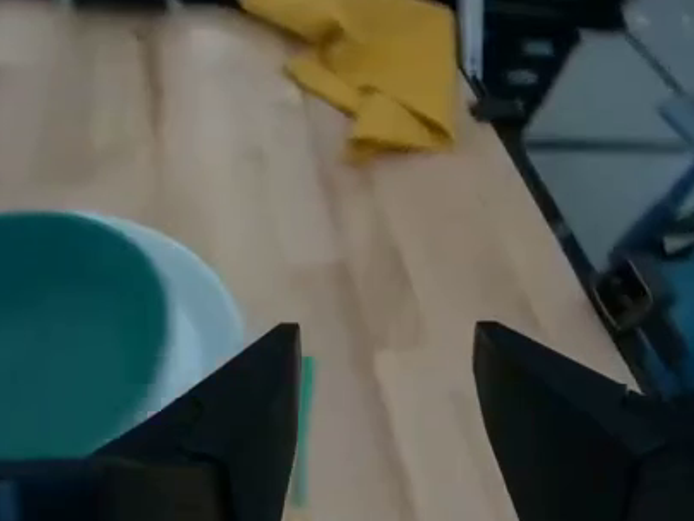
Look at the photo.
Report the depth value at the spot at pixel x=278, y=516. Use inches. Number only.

3.5

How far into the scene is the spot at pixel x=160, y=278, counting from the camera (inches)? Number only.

11.6

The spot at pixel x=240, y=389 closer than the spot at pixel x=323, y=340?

yes

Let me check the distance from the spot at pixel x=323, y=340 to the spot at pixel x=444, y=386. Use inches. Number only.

3.5

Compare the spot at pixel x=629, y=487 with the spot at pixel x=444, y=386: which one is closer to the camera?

spot at pixel x=629, y=487

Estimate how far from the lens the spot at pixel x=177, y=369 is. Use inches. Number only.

13.4

